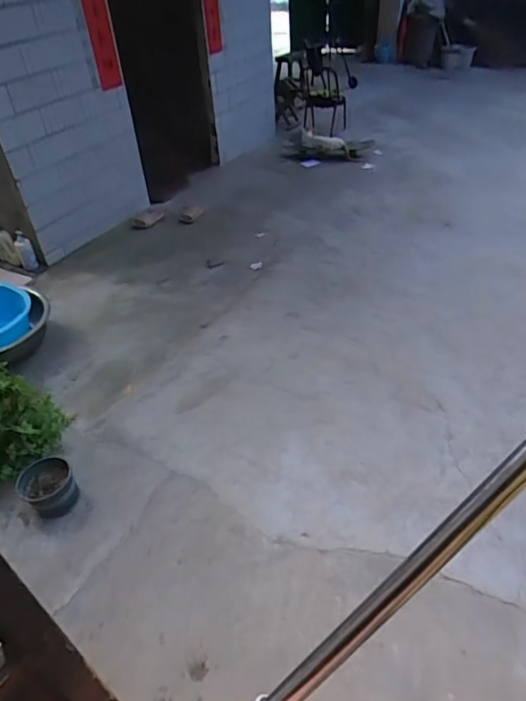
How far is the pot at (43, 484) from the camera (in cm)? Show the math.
Edge pixels: (15, 488), (79, 488)
Real size ≈ 19.1 cm
Size in the image = 79 − 15 = 64 px
Focal length ≈ 500 px
Depth = focal length × real size / size in the image = 500 × 19.1 / 64 = 149.2 cm
